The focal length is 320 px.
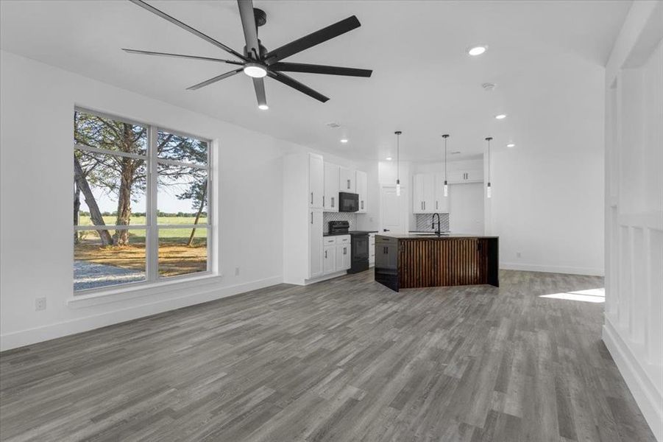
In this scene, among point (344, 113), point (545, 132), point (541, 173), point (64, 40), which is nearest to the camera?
point (64, 40)

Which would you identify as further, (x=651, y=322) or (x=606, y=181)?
(x=606, y=181)

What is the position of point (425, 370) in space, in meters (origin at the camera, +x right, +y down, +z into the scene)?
(0.75, 1.19, 2.53)

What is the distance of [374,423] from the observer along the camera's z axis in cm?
189

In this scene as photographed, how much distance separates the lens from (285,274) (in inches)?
247

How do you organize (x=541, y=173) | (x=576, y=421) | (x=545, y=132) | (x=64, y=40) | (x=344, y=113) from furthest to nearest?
(x=541, y=173) > (x=545, y=132) > (x=344, y=113) > (x=64, y=40) > (x=576, y=421)

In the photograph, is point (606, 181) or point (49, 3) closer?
point (49, 3)

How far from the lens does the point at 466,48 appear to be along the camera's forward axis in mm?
2896

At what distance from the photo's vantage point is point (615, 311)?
294cm

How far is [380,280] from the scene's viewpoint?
611cm

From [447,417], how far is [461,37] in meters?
2.91

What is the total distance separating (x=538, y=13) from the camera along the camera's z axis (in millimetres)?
2412

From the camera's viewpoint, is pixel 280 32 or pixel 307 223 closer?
pixel 280 32

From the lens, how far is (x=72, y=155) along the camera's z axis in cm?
350

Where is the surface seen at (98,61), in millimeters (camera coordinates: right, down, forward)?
(-2362, -1613, 3225)

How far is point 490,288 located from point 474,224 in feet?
10.6

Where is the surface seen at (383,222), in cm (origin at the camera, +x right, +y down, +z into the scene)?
(140, 3, 863)

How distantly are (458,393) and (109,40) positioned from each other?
4.05 meters

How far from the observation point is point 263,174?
588 centimetres

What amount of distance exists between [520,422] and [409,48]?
299 cm

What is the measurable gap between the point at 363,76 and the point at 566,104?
11.2ft

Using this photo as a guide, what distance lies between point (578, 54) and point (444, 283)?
12.7 feet

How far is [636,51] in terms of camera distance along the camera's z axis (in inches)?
90.4
